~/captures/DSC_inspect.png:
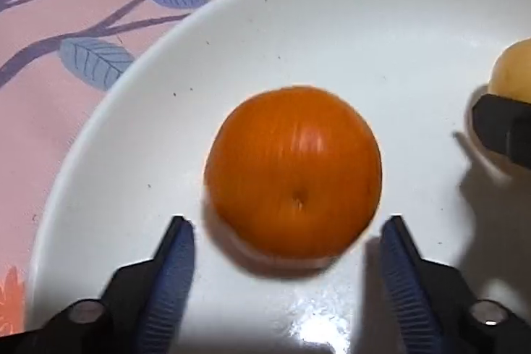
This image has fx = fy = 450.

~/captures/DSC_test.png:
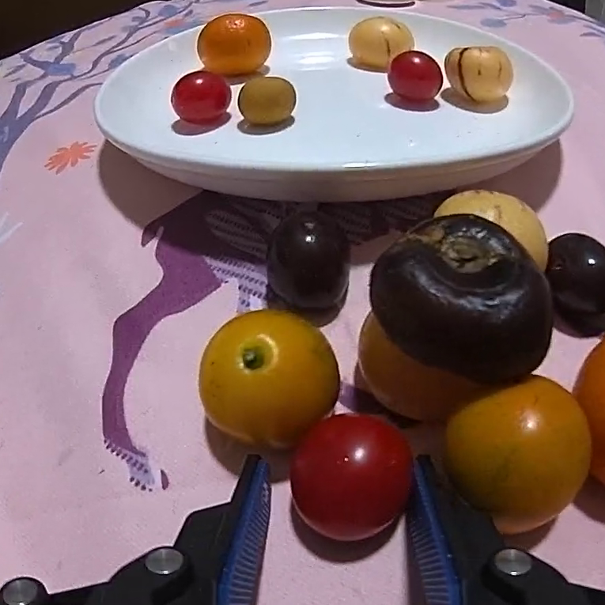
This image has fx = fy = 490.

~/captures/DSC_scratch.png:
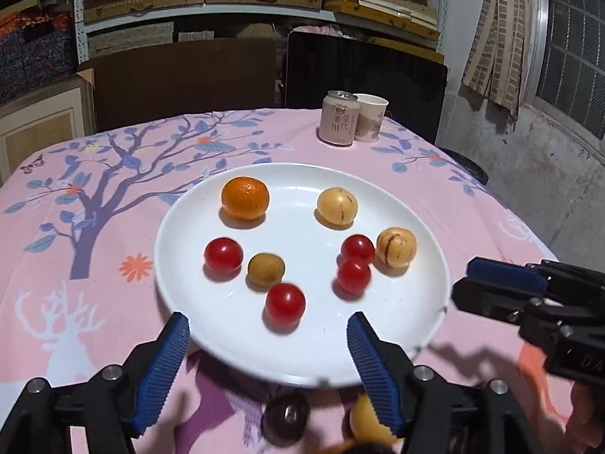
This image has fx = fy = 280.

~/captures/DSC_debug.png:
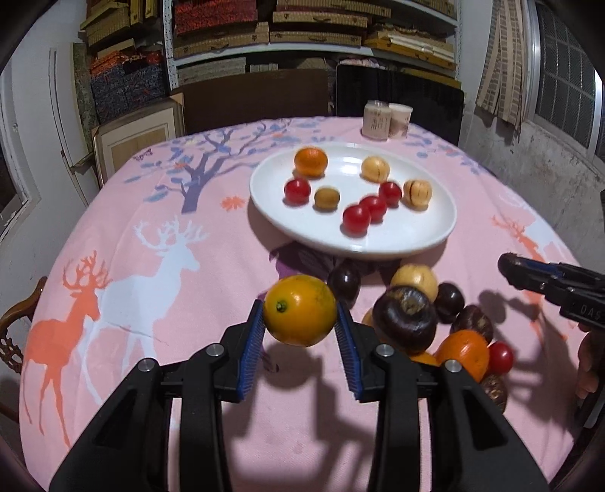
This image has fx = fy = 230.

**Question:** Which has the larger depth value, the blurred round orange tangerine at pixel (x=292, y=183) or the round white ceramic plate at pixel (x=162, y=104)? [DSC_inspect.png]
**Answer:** That's the round white ceramic plate.

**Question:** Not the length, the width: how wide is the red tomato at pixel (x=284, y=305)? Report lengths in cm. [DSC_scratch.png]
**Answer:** That'd be about 2.8 cm.

